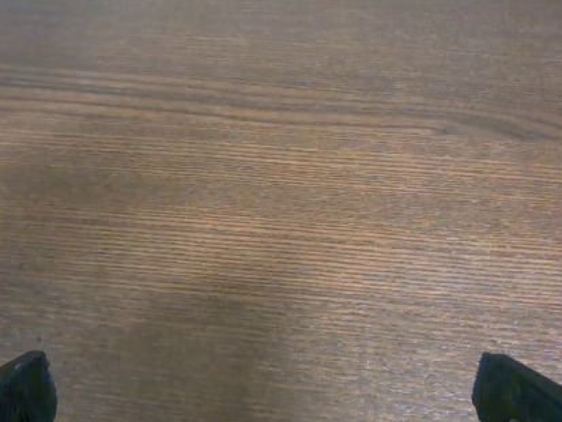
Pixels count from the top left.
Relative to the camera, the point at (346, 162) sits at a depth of 0.235 metres.
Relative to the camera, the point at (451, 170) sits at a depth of 0.234 metres.
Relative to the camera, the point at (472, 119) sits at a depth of 0.254 metres.
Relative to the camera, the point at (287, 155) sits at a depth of 0.236 metres.
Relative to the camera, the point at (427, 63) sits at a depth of 0.277 metres.
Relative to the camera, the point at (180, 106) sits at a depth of 0.252 metres.
